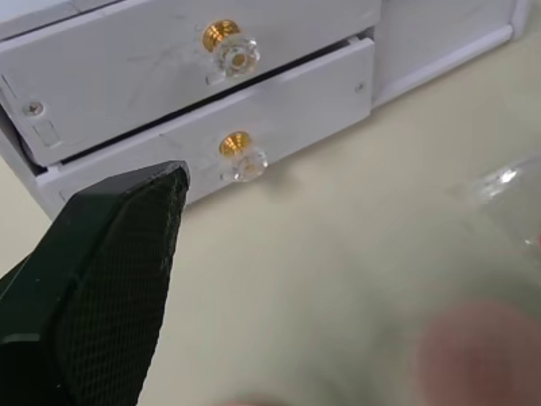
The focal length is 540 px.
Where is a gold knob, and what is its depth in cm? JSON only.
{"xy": [220, 30], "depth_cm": 19.8}
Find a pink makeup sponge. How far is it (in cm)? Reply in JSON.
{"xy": [493, 382], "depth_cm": 19.3}
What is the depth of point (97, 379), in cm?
6.3
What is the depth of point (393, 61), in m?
0.283
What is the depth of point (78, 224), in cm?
6.8
